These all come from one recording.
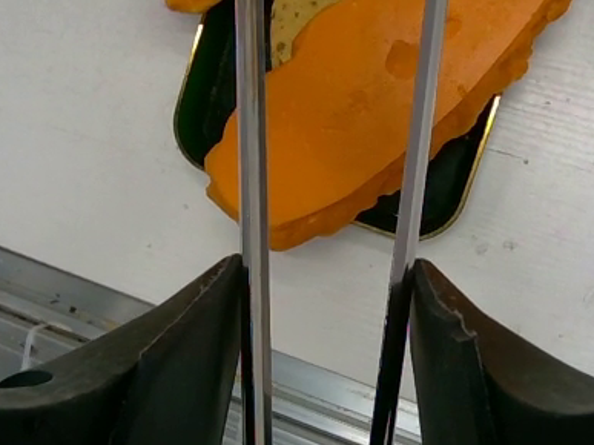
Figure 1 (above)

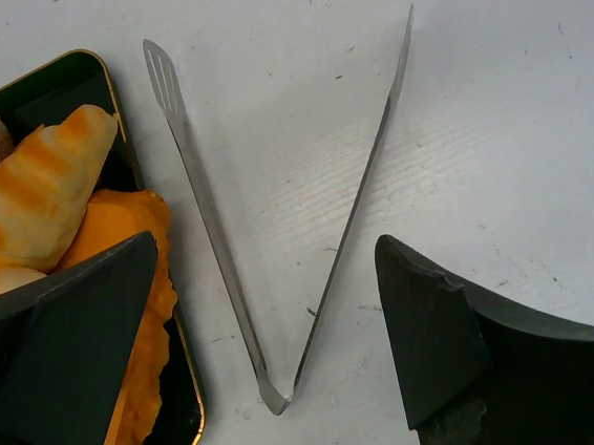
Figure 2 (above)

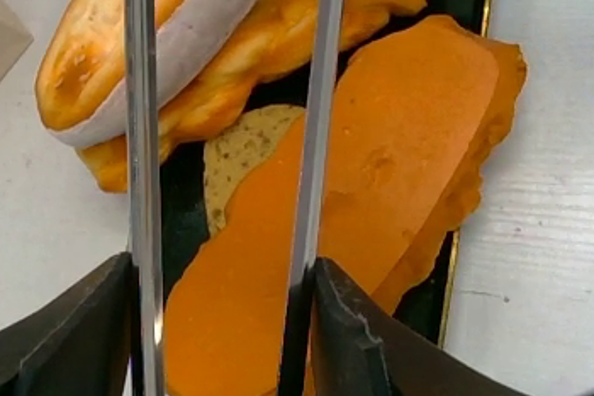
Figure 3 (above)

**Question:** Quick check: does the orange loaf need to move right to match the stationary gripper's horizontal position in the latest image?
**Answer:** no

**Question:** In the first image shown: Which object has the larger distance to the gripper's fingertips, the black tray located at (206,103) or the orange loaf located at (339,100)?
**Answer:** the black tray

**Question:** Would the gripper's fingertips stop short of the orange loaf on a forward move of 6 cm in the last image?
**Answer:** yes

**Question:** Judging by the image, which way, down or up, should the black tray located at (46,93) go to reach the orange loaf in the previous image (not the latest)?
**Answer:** down

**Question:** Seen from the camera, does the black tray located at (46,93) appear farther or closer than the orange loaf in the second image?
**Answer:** farther

